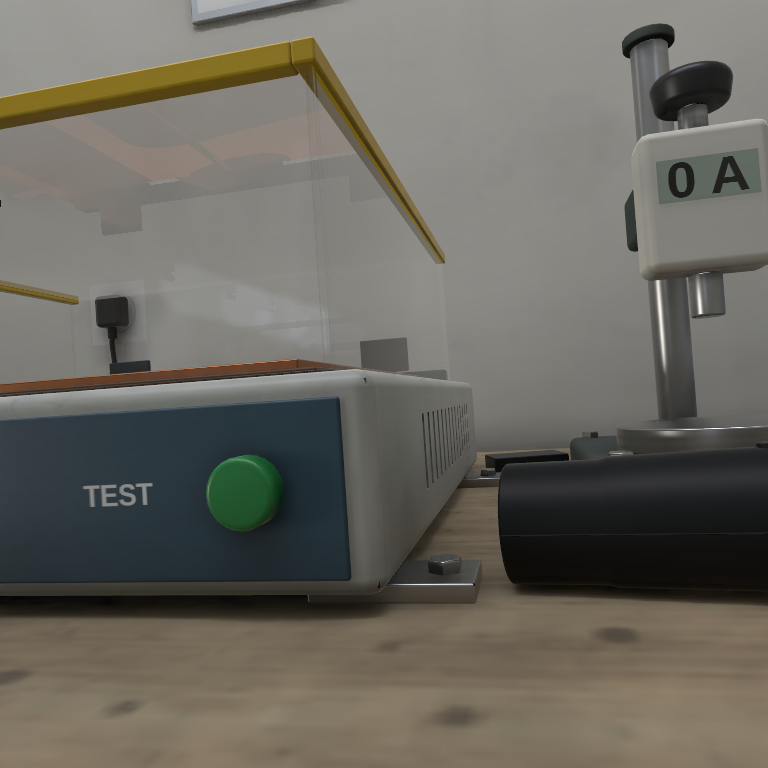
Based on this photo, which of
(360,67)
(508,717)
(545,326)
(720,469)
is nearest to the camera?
(508,717)

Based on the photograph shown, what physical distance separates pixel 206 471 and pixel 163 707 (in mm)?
73

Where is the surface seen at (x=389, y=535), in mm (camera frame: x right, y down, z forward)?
(2, 47, 202)

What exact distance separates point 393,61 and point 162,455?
0.690 meters

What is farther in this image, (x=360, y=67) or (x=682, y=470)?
(x=360, y=67)

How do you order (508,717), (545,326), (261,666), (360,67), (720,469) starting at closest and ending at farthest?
(508,717) < (261,666) < (720,469) < (545,326) < (360,67)

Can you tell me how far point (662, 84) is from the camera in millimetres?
369

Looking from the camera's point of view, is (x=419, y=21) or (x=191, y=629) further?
(x=419, y=21)

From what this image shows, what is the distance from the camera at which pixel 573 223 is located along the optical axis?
71.6 cm

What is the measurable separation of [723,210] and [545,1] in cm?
49.7

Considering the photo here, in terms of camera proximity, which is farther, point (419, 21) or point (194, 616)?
point (419, 21)

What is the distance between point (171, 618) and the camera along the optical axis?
20.7 centimetres

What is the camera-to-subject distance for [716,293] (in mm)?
366

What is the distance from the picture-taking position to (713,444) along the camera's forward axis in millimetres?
325

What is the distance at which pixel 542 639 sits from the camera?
16.9cm

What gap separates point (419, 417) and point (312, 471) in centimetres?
8.8

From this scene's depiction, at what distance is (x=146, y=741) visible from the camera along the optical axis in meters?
0.130

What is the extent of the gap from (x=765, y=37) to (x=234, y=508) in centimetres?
76.7

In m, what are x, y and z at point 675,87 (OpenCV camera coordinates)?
(0.163, -0.166, 0.363)

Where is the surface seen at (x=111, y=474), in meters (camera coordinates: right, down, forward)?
(-0.088, 0.029, 0.209)

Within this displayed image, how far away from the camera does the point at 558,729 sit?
4.88 inches

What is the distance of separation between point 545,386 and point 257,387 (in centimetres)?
56.4

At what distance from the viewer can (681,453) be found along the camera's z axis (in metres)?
0.203
